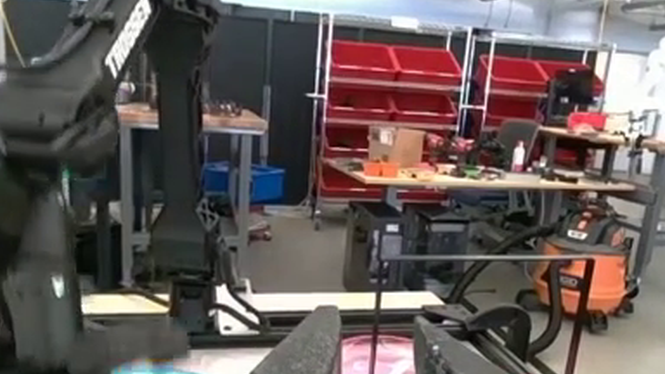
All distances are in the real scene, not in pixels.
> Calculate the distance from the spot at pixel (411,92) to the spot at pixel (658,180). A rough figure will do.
I get 164 centimeters.
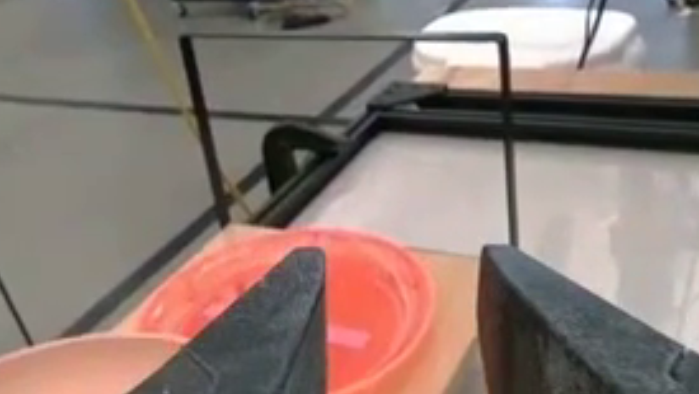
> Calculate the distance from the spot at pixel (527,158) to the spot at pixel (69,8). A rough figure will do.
I get 480 centimeters.
